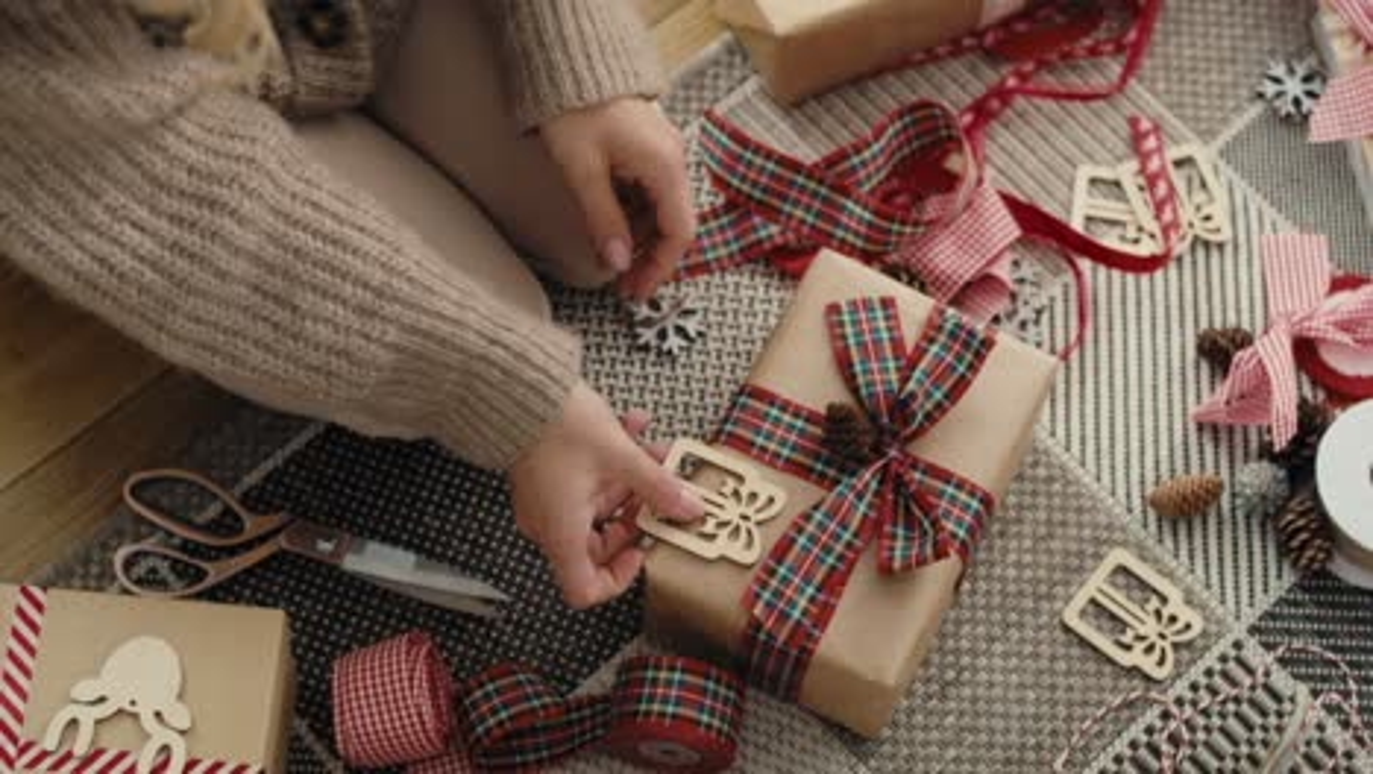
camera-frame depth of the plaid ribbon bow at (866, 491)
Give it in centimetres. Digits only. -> 112.0
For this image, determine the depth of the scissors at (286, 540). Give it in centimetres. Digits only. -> 118.5
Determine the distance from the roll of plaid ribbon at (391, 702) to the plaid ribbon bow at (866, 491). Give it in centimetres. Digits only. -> 24.4
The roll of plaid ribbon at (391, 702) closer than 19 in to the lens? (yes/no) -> no
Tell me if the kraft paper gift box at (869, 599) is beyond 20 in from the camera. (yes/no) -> yes
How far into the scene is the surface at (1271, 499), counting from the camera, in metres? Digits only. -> 1.226
